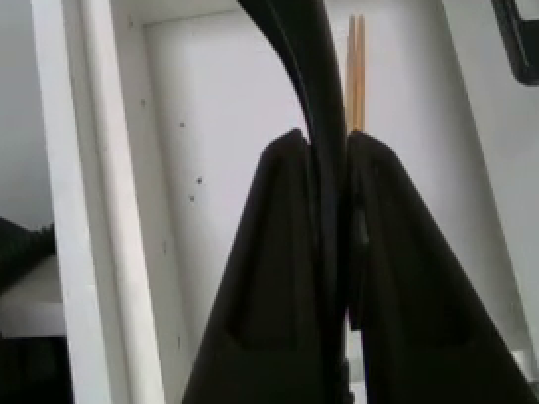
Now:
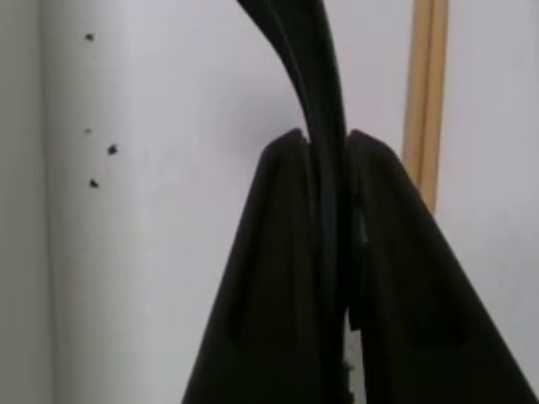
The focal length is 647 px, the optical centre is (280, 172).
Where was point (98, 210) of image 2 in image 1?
[195, 214]
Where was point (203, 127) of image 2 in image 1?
[243, 165]
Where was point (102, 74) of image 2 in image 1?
[190, 142]
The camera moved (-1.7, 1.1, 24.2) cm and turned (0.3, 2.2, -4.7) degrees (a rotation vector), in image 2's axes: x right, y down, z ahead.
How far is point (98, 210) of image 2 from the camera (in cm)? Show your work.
Match in image 1: (195, 214)
Lens distortion: small
With the camera's turn undone = (195, 214) rotated by (-0.3, -2.2, 4.7) degrees = (166, 209)
Parallax in x = 166 - 98 = 68 px
Pixels from centre = 166 - 280 = -114 px
Depth = (focal length × move right - pixels from centre × move ahead) / parallax = (647 × (-1.7) - (-114) × 24.2) / 68 = (-1099.9 - (-2758.8)) / 68 = 1658.9 / 68 = 24.4 cm
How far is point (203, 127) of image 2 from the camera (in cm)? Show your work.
Match in image 1: (243, 165)
Lens distortion: small
With the camera's turn undone = (243, 165) rotated by (-0.3, -2.2, 4.7) degrees = (219, 164)
Parallax in y = 164 - 127 = 37 px
Pixels from centre = 164 - 172 = -8 px
Depth = (focal length × move down - pixels from centre × move ahead) / parallax = (647 × 1.1 - (-8) × 24.2) / 37 = (711.7 - (-193.6)) / 37 = 905.3 / 37 = 24.5 cm
